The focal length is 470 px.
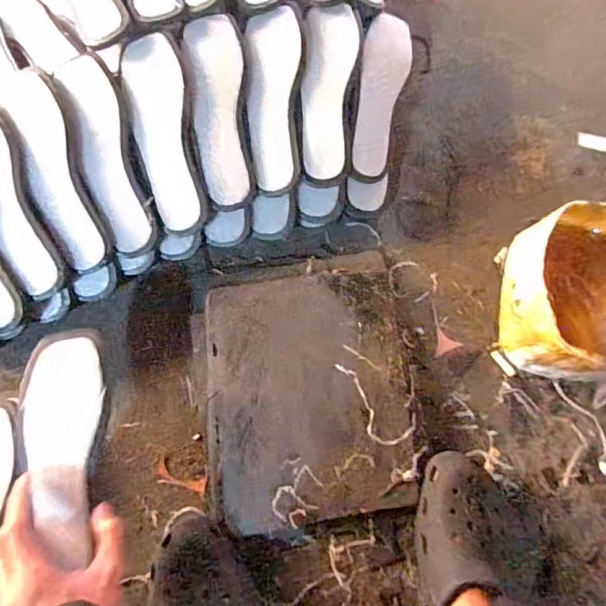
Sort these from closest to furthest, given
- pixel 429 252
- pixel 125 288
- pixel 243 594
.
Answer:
pixel 243 594 < pixel 125 288 < pixel 429 252

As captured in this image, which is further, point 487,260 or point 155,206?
point 487,260

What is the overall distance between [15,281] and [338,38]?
19.90 inches

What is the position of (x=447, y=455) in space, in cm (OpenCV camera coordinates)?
(16.6, 17.6, 58.5)

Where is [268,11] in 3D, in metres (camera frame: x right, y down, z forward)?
(-0.044, -0.380, 0.585)

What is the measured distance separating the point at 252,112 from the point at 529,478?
0.572 m

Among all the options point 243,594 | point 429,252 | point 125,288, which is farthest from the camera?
point 429,252

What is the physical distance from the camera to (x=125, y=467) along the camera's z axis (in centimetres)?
58.1

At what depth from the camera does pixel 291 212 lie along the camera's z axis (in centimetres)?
62.4

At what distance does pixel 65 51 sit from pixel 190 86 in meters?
0.180

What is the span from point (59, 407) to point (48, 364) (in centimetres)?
4.6

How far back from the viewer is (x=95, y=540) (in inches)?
18.00

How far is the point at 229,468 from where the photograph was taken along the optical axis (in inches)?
22.11

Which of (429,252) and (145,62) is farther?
(429,252)

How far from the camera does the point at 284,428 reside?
1.892 feet

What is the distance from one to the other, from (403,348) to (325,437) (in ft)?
0.489

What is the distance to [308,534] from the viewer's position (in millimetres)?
566

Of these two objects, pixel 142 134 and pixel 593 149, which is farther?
pixel 593 149

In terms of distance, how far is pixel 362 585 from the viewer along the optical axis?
56.0 centimetres

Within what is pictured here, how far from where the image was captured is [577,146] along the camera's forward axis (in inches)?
29.10

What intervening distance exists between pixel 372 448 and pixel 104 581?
1.021 feet

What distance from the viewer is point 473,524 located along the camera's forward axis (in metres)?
0.553

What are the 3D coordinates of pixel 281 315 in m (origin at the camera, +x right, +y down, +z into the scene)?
(-0.029, 0.015, 0.598)
